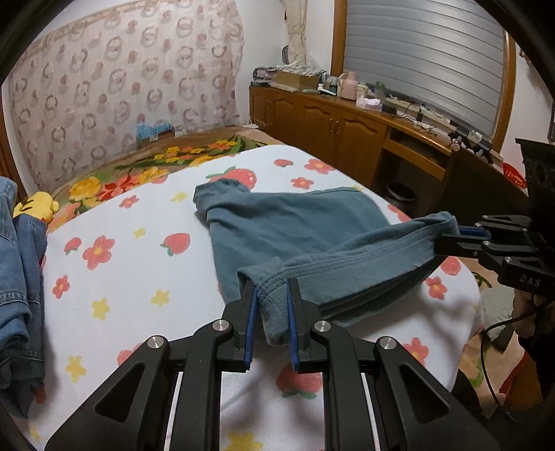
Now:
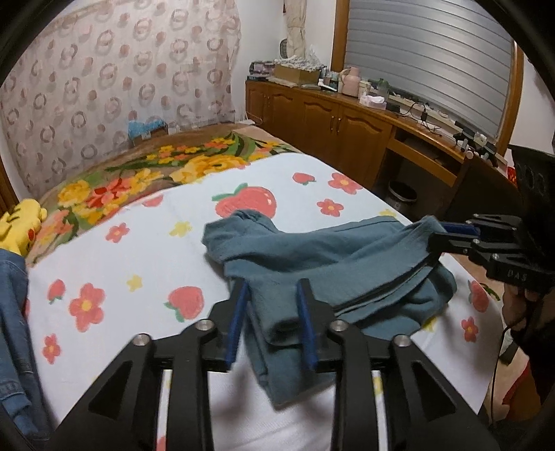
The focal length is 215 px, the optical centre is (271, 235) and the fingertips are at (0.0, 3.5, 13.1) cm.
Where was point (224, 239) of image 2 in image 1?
[209, 196]
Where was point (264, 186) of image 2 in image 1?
[249, 168]
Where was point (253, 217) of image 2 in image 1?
[233, 184]
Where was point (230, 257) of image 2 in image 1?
[211, 206]
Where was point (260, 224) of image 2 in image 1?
[239, 189]
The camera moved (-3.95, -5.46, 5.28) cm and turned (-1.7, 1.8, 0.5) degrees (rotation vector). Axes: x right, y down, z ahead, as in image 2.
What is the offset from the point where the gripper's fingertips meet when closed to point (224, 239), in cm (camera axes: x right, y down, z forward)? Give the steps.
In image 1: (209, 196)
Lens distortion: small
Corrected for the turn = (209, 196) rotated by (1.7, -1.8, -0.5) degrees = (201, 190)
Shift in y = 190 − 239 = -49 px
Pixels from centre = 190 − 235 = -45 px
Depth = (focal length × move down − pixels from centre × move ahead) ÷ shift = (215 × (-5.46) − (-45) × 5.28) ÷ (-49) = (-1173.9 − (-237.6)) ÷ (-49) = -936.3 ÷ (-49) = 19.1 cm
Right of the camera = (x − centre x) × depth ÷ focal length = (224 − 271) × 19.1 ÷ 215 = -4.2 cm
Down from the camera = (y − centre y) × depth ÷ focal length = (239 − 235) × 19.1 ÷ 215 = 0.4 cm
Offset = (right, down, depth) − fingertips = (-4.2, 0.4, 19.1) − (0.0, 3.5, 13.1) = (-4.2, -3.1, 6.0) cm
Would the fingertips close on that exact spot? no
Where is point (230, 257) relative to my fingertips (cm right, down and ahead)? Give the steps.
In image 1: (211, 206)
Lens distortion: small
Corrected for the turn = (211, 206) rotated by (1.7, -1.8, -0.5) degrees = (203, 200)
Shift in y = 200 − 257 = -57 px
Pixels from centre = 200 − 235 = -35 px
Depth = (focal length × move down − pixels from centre × move ahead) ÷ shift = (215 × (-5.46) − (-35) × 5.28) ÷ (-57) = (-1173.9 − (-184.8)) ÷ (-57) = -989.1 ÷ (-57) = 17.4 cm
Right of the camera = (x − centre x) × depth ÷ focal length = (230 − 271) × 17.4 ÷ 215 = -3.3 cm
Down from the camera = (y − centre y) × depth ÷ focal length = (257 − 235) × 17.4 ÷ 215 = 1.8 cm
Offset = (right, down, depth) − fingertips = (-3.3, 1.8, 17.4) − (0.0, 3.5, 13.1) = (-3.3, -1.7, 4.3) cm
Would the fingertips close on that exact spot? no
